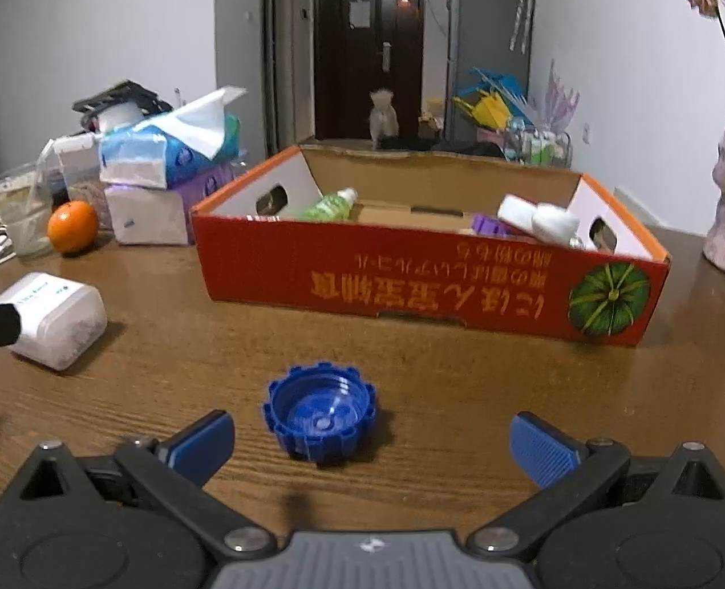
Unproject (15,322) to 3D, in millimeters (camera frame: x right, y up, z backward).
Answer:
(-158, -10, -145)

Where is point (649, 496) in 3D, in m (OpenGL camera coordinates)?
(0.053, -0.037, -0.058)

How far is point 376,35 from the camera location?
12.832 feet

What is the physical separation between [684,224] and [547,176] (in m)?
0.752

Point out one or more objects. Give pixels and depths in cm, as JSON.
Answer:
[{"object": "green bottle", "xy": [329, 204], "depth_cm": 40.0}, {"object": "blue ridged cap", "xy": [319, 410], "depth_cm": 20.8}, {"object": "red cardboard box", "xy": [429, 291], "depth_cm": 26.9}]

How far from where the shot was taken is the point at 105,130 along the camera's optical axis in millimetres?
419

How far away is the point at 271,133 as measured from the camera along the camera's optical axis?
11.400 ft

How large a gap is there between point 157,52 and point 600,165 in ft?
8.638

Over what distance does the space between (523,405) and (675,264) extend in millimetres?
329

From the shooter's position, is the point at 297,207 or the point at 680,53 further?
the point at 680,53

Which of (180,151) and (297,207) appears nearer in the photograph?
(180,151)

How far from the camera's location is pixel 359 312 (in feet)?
0.953

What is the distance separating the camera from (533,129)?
1.864 metres

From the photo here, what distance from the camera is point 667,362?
9.63 inches

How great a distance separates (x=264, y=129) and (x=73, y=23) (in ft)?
6.231

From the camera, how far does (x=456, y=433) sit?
204mm

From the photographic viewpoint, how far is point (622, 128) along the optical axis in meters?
1.198

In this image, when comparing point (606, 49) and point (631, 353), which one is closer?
point (631, 353)
